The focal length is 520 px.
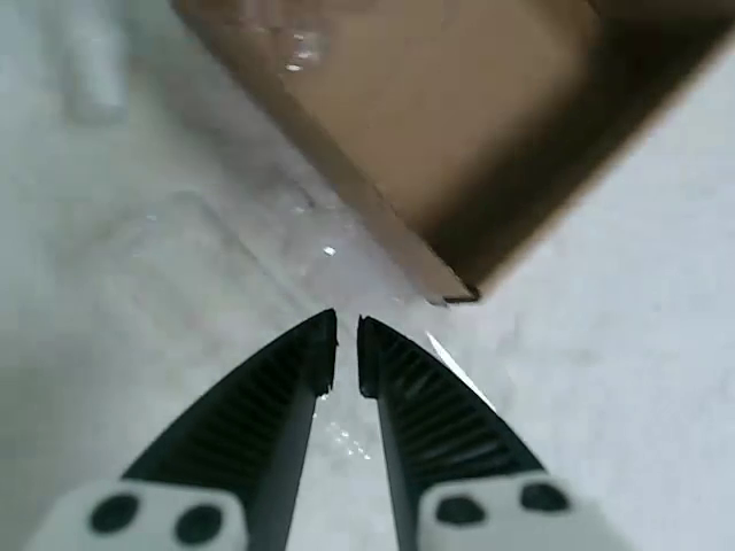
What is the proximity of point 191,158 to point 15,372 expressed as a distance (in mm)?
104

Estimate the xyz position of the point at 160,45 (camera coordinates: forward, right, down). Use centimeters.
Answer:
(21.8, -9.2, -9.7)

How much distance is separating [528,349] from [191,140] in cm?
16.9

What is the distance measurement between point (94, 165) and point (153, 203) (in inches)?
1.08

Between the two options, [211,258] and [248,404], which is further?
[211,258]

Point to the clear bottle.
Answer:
(195, 265)

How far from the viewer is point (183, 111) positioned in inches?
8.46

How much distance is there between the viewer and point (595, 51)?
0.248 metres

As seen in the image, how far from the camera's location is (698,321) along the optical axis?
9.49 inches

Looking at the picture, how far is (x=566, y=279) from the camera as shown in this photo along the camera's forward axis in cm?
23.7

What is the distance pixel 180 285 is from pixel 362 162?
9.1 cm

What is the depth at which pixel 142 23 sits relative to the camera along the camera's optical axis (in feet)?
0.717

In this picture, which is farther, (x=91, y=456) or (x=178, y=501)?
(x=91, y=456)

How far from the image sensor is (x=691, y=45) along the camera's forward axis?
225 millimetres

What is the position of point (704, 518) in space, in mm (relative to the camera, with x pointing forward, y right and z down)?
(226, 142, 106)

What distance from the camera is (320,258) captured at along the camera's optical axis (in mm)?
214

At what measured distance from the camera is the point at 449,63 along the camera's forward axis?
236 mm
